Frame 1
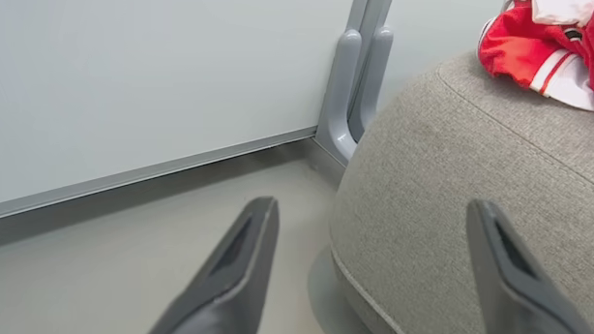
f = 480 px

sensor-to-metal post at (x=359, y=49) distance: 71 centimetres
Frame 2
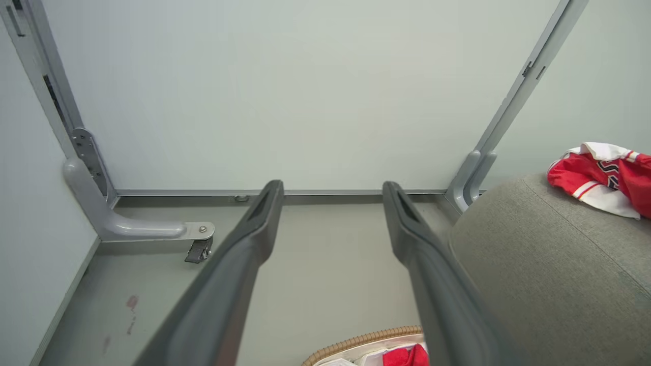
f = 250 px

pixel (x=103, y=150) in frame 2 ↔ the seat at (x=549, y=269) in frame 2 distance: 84 centimetres
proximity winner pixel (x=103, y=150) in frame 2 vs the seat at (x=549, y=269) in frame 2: The seat at (x=549, y=269) in frame 2
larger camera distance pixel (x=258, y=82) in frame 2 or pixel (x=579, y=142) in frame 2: Pixel (x=579, y=142) in frame 2
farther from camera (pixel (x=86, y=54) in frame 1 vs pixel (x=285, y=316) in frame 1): Pixel (x=285, y=316) in frame 1
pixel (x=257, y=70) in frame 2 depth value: 47 centimetres
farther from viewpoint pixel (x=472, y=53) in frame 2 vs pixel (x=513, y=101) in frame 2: Pixel (x=513, y=101) in frame 2
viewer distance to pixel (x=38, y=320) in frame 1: 50 centimetres
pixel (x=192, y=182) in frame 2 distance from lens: 59 centimetres
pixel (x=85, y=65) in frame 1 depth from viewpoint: 48 centimetres
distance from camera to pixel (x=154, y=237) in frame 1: 61 centimetres
